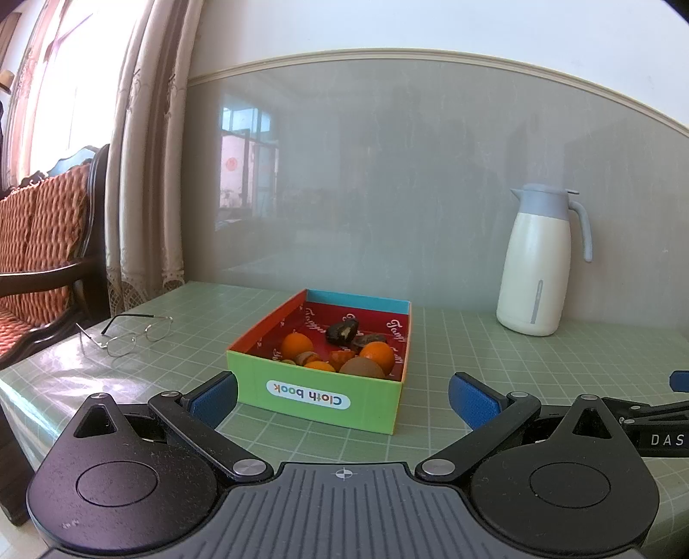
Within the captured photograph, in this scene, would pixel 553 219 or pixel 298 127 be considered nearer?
pixel 553 219

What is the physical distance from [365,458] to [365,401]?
4.9cm

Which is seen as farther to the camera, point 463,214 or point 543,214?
point 463,214

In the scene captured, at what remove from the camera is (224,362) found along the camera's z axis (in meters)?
0.375

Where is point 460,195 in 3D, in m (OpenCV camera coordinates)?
(0.233, -0.202, 0.589)

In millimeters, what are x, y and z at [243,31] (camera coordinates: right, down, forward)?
(-258, -692, 592)

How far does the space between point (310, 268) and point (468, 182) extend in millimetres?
381

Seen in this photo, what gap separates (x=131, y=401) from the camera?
26.8 cm

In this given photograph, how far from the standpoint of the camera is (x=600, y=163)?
484 mm

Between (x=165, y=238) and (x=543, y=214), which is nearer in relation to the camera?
(x=543, y=214)

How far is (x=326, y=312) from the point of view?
0.503 metres

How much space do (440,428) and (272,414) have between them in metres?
0.162

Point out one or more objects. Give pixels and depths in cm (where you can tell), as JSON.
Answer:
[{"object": "brown kiwi", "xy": [362, 369]}, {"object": "green gridded counter", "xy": [495, 353], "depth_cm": 44.0}, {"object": "upholstered chair", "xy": [39, 241]}]

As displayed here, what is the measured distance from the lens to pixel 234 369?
0.940 ft

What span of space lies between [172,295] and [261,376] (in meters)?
0.441

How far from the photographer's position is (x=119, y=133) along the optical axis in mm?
555

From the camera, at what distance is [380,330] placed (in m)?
0.490

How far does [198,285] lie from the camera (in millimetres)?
694
